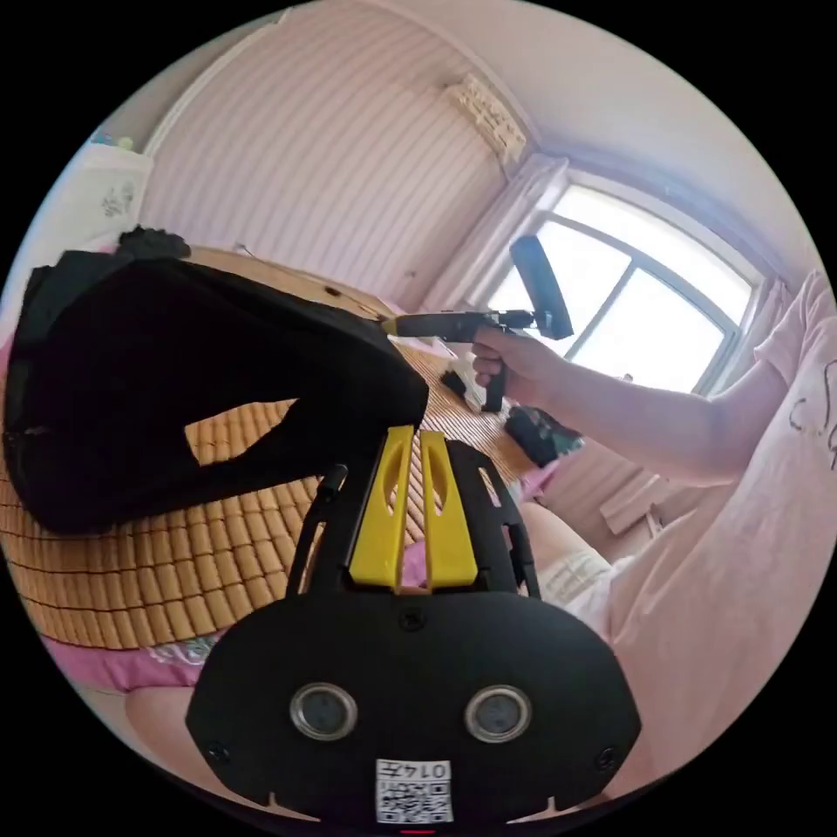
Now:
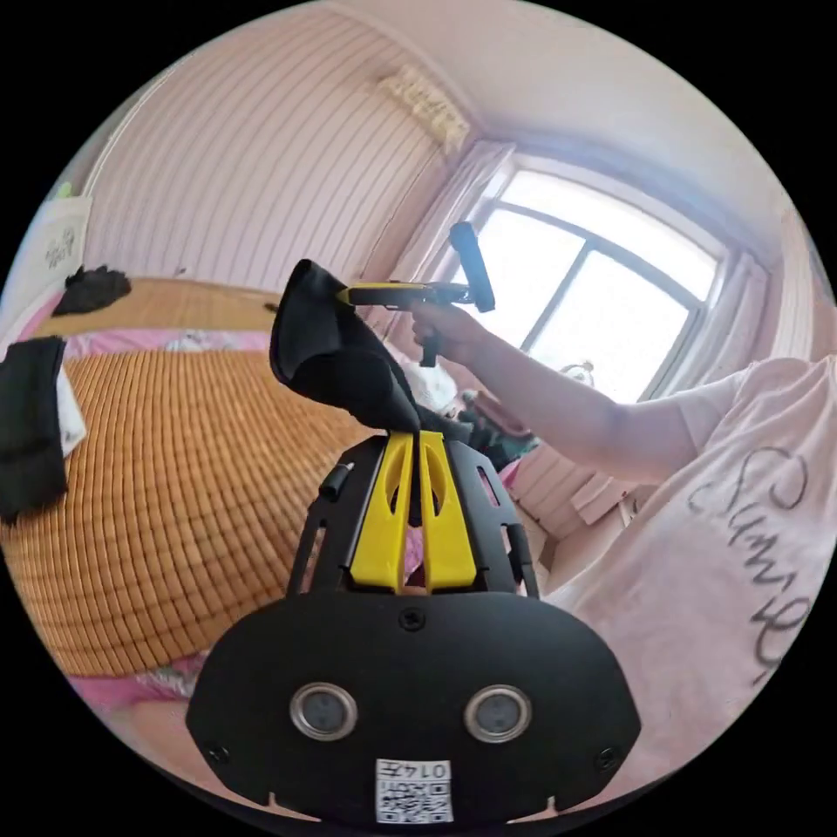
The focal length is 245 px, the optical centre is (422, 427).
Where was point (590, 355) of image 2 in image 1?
[630, 368]
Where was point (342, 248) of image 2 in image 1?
[399, 244]
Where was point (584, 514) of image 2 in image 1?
[611, 523]
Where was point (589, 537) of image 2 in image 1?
[618, 544]
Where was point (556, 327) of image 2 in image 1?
[600, 340]
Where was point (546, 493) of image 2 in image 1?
[576, 500]
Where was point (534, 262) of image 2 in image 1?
[583, 275]
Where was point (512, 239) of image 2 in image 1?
[562, 251]
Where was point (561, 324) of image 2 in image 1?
[604, 338]
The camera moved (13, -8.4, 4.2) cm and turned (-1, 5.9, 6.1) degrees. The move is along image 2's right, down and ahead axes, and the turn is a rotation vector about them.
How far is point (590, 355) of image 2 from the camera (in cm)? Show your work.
In image 1: (630, 368)
Lens distortion: too large to triangulate
Depth ≈ 170.4 cm
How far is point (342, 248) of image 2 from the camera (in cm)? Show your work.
In image 1: (399, 244)
Lens distortion: too large to triangulate
Depth ≈ 183.5 cm
